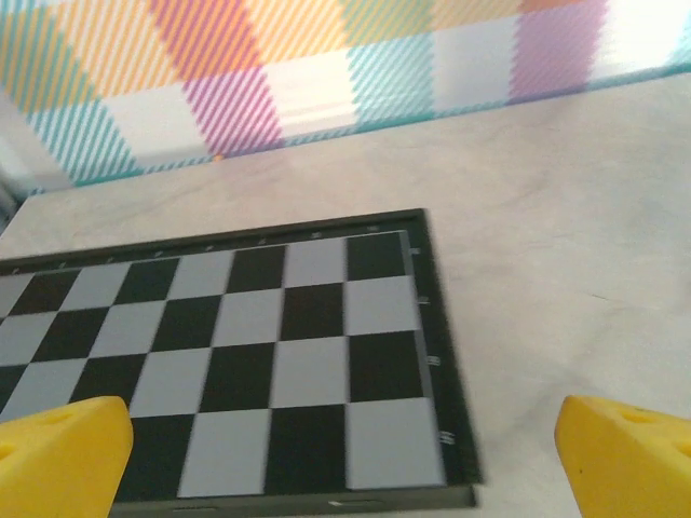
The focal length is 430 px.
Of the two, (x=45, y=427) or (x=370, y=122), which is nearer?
(x=45, y=427)

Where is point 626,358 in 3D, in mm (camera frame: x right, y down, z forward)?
(168, 58, 245)

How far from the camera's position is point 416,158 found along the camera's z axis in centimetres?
41.4

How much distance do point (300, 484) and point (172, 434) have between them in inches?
2.88

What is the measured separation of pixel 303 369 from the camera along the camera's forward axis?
0.228 meters

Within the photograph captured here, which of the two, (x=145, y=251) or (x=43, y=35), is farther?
(x=43, y=35)

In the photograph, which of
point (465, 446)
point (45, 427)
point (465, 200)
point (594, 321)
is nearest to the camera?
point (45, 427)

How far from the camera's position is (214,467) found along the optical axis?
0.200 metres

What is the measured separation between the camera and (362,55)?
1.429 feet

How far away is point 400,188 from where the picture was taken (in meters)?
0.386

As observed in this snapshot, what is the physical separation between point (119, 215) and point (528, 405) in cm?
40.3

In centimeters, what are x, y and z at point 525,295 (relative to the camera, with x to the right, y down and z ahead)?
(12.6, 2.4, 28.6)

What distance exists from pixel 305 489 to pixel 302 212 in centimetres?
24.7

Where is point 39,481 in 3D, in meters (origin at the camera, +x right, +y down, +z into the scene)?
(-0.050, 0.037, 0.070)

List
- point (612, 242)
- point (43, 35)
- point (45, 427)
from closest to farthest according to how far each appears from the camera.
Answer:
point (45, 427)
point (612, 242)
point (43, 35)

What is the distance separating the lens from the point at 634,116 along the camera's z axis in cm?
40.6

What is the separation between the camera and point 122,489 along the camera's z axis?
199 mm

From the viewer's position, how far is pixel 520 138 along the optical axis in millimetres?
409

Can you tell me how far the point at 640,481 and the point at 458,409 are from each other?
138 millimetres

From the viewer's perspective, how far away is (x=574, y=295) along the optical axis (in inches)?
11.03

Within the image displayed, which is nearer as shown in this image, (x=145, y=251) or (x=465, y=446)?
(x=465, y=446)

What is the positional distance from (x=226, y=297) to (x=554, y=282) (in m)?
0.221

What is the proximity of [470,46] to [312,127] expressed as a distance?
7.38 inches
